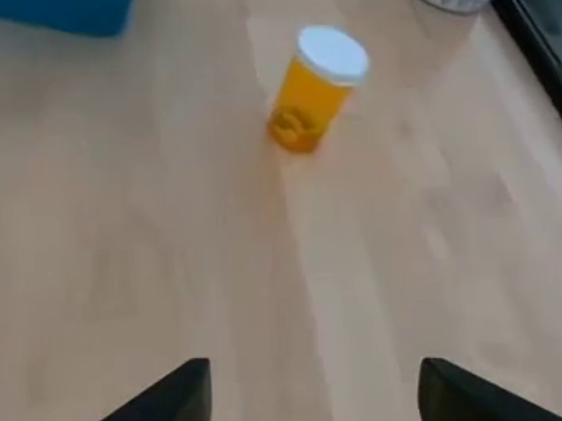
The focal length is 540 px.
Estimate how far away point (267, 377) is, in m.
0.261
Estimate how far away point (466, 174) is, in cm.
39.8
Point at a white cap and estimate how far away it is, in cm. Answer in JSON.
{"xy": [332, 52], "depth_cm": 30.7}
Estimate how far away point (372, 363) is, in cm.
28.4
